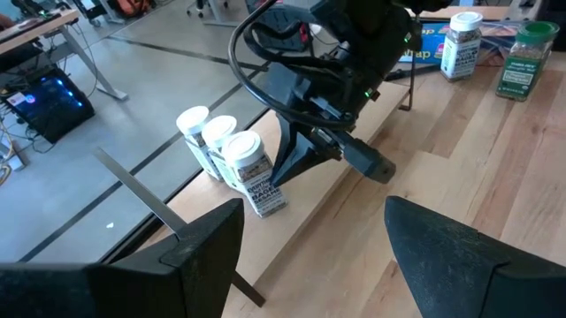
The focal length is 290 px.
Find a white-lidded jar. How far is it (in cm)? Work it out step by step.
Position in the image: (248, 162)
Edges: (237, 182), (272, 164)
Apparent span = √((272 - 237)² + (182 - 164)²) = 39 px
Physical span ≈ 4.2 cm
Depth = focal length × physical span / apparent span = 290 × 4.2 / 39 = 31.2 cm
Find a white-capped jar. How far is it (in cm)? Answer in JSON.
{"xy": [218, 129], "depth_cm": 33.7}
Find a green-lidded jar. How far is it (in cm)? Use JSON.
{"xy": [529, 53], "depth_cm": 40.4}
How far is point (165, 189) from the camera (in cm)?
172.0
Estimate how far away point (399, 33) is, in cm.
25.4
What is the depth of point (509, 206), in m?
0.343
